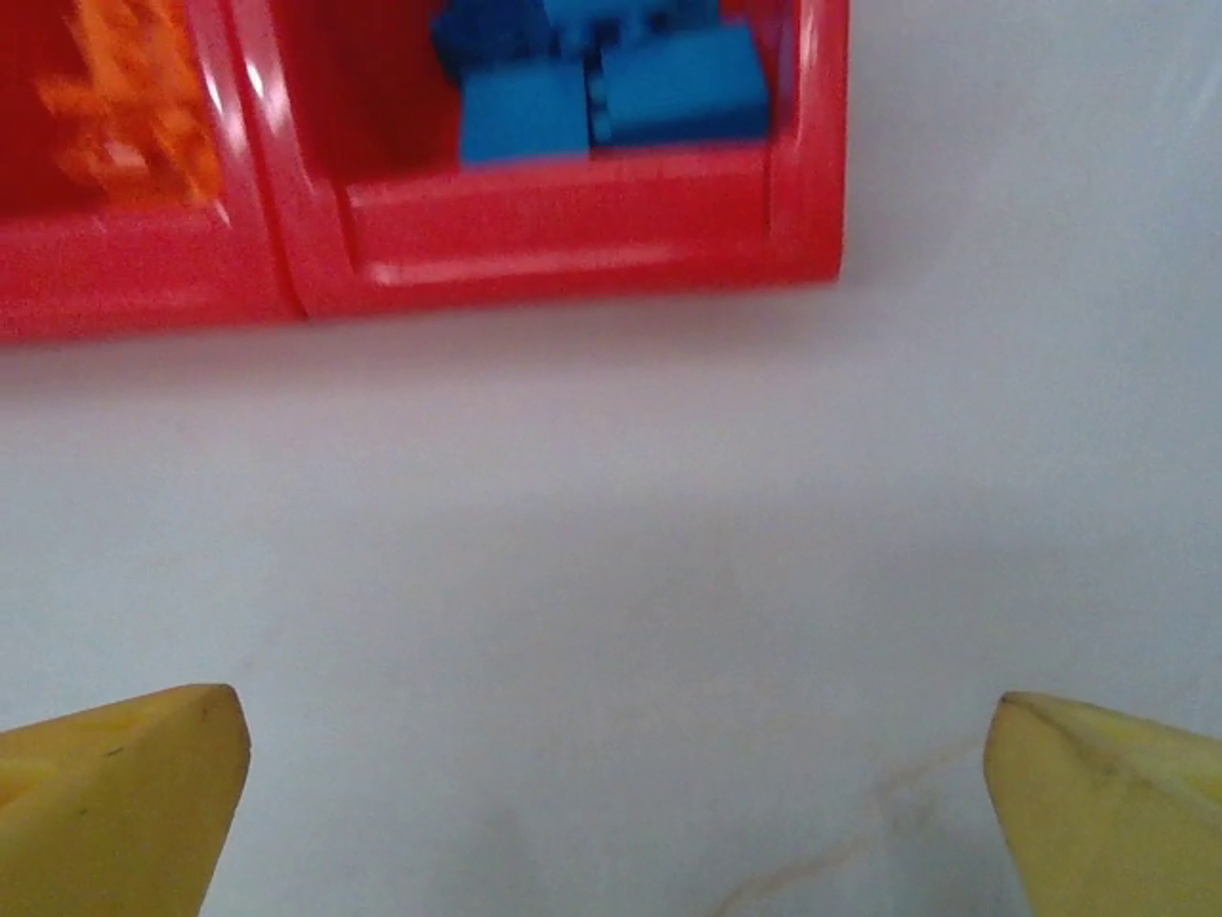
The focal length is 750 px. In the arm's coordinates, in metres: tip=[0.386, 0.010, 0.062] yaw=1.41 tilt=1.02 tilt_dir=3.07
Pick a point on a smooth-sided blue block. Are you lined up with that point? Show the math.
Smooth-sided blue block: at (524, 109)
Where the gripper would land if lowered vertically: (653, 783)
Error right in the image ≈ -0.026 m
Error up in the image ≈ 0.151 m
Image right, in the arm's axes = (cos(yaw), sin(yaw)) = (cos(1.41), sin(1.41)) = (0.160, 0.987)
Image up, in the arm's axes = (-sin(yaw), cos(yaw)) = (-0.987, 0.160)
Move = error right * image right + error up * image up = -0.026 * (0.160, 0.987) + 0.151 * (-0.987, 0.160) = (-0.153, -0.002) m
Target = tip + move = (0.386, 0.010) + (-0.153, -0.002) = (0.233, 0.008) m
Distance to move = sqrt((-0.153)^2 + (-0.002)^2) = 0.153 m
Lined up (within 0.02 m)? 0.153 >= 0.02, so no
